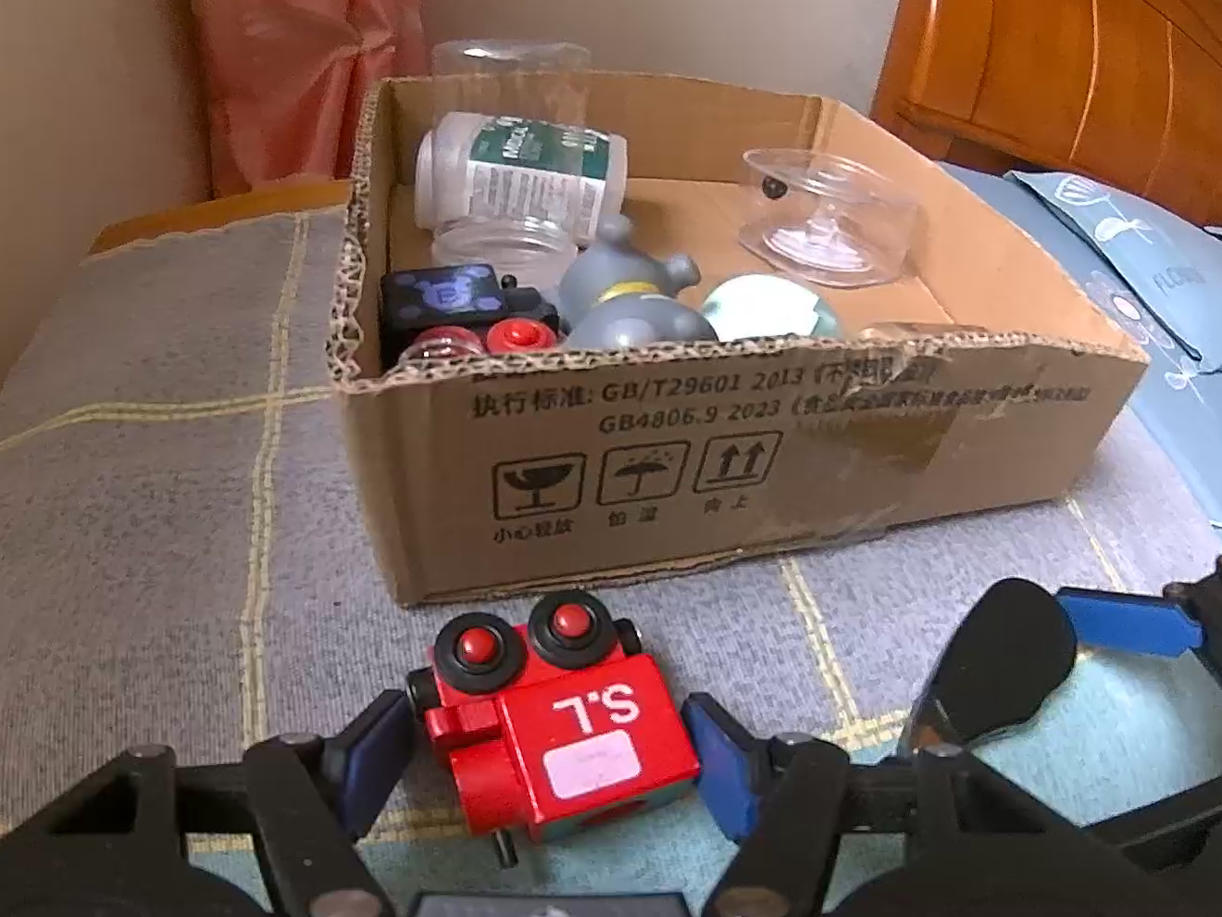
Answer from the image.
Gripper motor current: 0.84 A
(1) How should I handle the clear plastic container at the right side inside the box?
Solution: Grip it gently by its sides, because thin clear plastic could crack or bend if squeezed hard.
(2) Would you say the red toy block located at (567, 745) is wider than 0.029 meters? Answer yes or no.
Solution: yes
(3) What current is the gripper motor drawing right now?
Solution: 0.84 A
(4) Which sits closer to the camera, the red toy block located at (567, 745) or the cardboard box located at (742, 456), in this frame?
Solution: the red toy block
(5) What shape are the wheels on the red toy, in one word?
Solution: Round
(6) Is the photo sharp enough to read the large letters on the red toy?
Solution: Yes, the white letters are clear enough to read as S.L, though they appear upside down.
